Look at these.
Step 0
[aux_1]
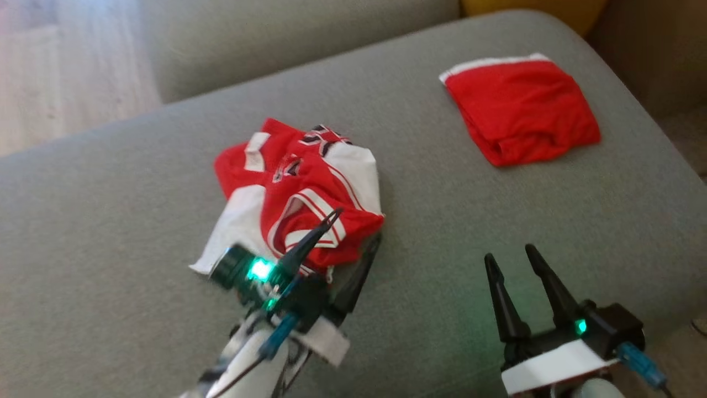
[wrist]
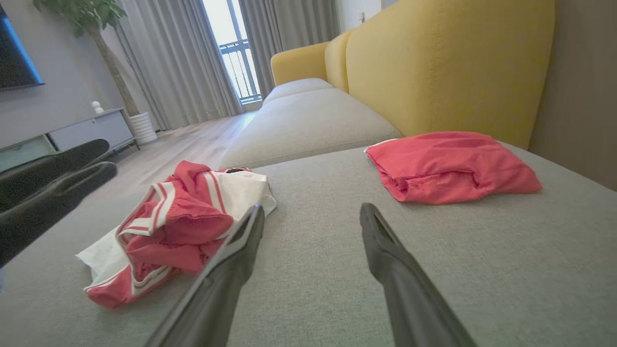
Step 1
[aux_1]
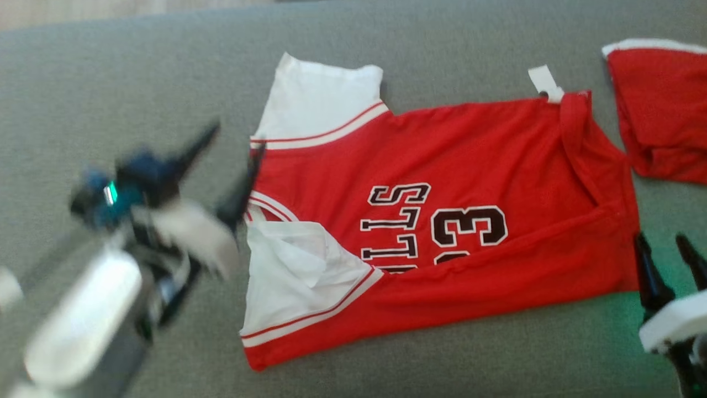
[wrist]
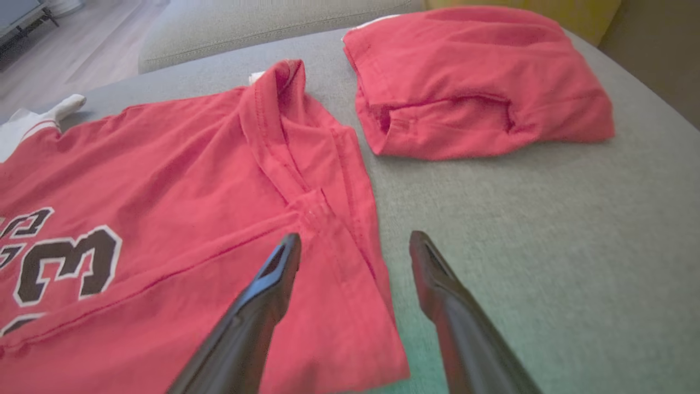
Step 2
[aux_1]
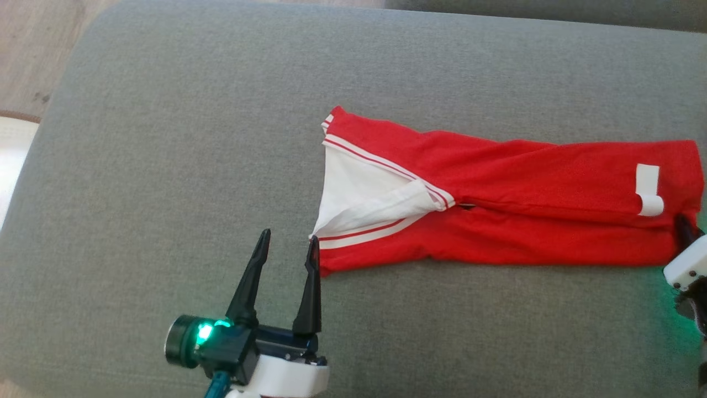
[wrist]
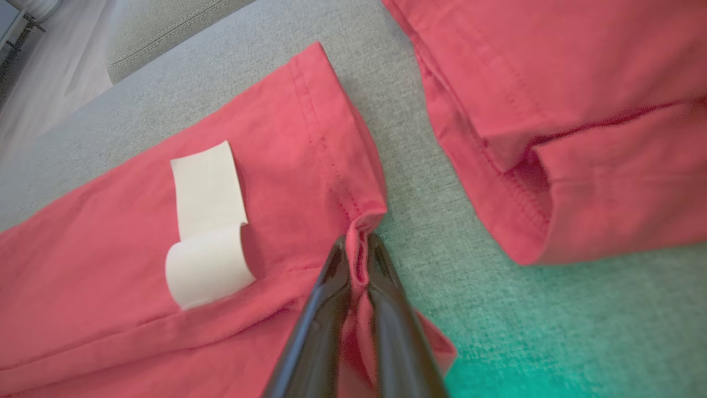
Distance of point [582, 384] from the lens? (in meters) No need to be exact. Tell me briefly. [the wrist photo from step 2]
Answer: The depth is 0.07 m.
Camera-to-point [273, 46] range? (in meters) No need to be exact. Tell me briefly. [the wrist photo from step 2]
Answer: Approximately 0.16 m.
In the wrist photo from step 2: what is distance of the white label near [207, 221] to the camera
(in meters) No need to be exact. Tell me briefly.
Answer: Roughly 0.10 m from the viewpoint.
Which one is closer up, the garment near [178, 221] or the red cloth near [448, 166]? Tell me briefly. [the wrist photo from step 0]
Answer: Closer: the garment
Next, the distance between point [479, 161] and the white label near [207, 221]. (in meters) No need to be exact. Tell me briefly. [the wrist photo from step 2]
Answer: Just about 0.10 m.
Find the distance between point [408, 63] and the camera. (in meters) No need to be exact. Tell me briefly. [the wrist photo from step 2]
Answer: Its depth is about 0.12 m.
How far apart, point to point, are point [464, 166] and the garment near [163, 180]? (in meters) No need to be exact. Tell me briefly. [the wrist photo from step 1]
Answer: ~0.20 m
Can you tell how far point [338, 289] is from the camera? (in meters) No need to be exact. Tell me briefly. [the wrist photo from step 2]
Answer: I'd estimate 0.08 m.
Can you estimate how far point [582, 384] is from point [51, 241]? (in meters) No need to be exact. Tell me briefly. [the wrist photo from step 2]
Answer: Roughly 0.22 m.
